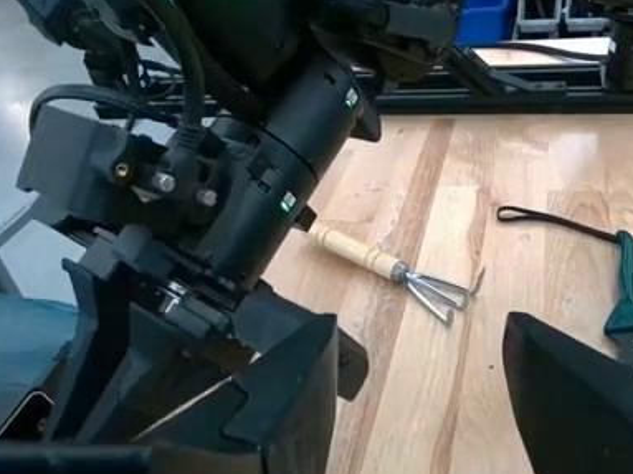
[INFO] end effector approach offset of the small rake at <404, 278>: 26.4 cm
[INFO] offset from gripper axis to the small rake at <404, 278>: 1.6 cm to the right, 10.6 cm down
